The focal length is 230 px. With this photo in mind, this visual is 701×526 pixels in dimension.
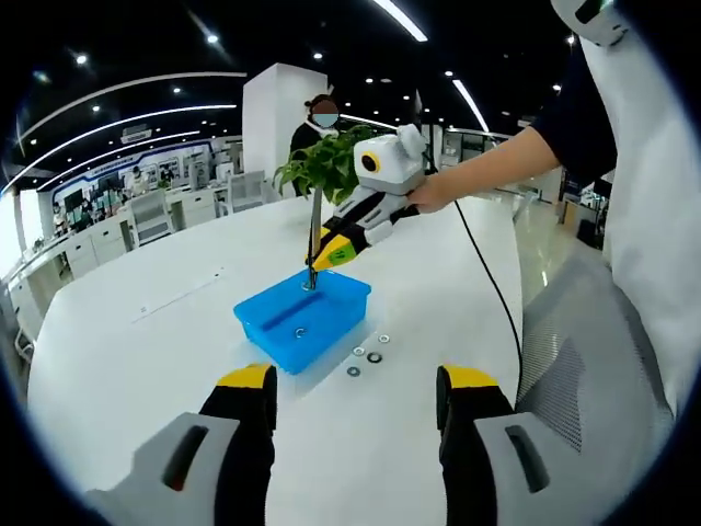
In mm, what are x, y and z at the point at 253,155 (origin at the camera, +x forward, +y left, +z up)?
(3168, 1632, 1746)

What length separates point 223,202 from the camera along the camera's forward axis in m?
2.415

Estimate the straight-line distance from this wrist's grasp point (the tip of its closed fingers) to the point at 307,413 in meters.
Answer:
0.138

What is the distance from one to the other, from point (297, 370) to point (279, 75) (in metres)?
3.699

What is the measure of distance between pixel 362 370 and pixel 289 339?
0.360 feet

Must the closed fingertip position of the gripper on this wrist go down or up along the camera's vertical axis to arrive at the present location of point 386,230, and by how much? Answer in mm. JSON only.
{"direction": "up", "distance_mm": 96}

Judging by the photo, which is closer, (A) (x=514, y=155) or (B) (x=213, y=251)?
(A) (x=514, y=155)

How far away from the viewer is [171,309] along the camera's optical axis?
33.4cm

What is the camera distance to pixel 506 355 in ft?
0.836

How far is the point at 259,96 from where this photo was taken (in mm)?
2665

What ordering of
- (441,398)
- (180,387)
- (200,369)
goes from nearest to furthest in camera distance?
(441,398) < (180,387) < (200,369)

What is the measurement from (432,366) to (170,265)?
67.2 cm

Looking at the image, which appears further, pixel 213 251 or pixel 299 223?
pixel 299 223

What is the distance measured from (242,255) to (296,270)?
182 millimetres

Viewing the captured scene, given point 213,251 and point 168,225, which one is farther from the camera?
point 168,225

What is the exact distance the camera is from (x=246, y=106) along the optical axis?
2.881m

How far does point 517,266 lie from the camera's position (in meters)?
0.500

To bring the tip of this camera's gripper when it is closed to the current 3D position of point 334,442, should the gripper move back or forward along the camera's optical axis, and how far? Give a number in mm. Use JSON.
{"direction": "forward", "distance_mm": 56}

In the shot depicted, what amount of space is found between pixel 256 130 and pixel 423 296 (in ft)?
12.140

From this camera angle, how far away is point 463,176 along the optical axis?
0.274 metres

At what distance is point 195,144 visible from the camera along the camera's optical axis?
4.113 metres

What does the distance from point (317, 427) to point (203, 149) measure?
6318mm

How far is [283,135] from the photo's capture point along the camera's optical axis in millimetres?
2862

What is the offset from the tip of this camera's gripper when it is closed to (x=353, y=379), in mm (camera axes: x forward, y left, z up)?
(128, 6, -75)

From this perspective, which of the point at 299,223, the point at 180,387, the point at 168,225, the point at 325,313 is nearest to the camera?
the point at 180,387

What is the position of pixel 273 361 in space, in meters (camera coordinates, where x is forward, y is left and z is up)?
(0.263, 0.104, -0.123)

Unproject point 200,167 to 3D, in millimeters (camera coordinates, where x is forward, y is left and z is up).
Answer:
(2547, 2195, 1376)
